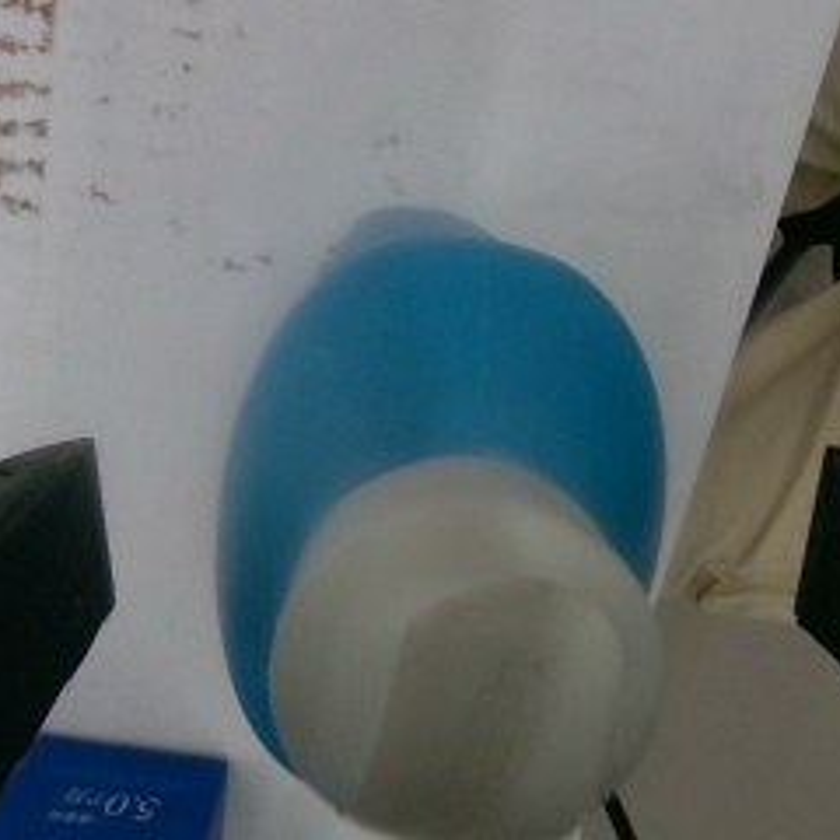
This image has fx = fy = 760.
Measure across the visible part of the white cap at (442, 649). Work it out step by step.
Real size ≈ 3.0 cm
Endpoints: (274, 649), (659, 649)
Size in pixels = 659 − 274 = 385 px
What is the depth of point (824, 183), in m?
0.432
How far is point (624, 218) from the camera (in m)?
0.237
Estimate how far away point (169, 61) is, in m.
0.225
